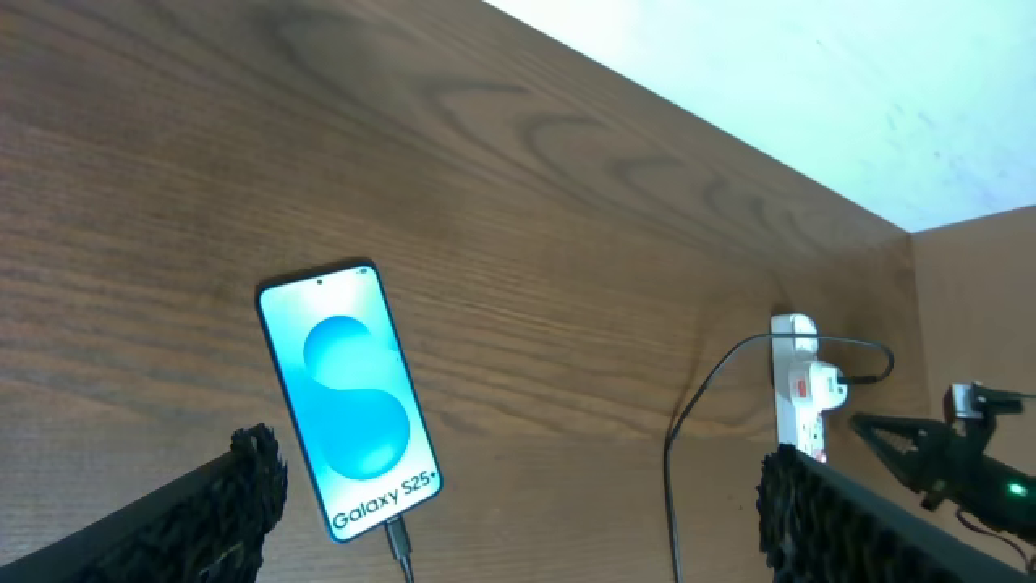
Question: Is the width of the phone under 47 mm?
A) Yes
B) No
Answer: B

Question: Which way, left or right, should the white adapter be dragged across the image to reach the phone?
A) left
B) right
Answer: A

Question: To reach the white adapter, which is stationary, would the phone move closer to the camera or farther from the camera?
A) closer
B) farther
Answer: B

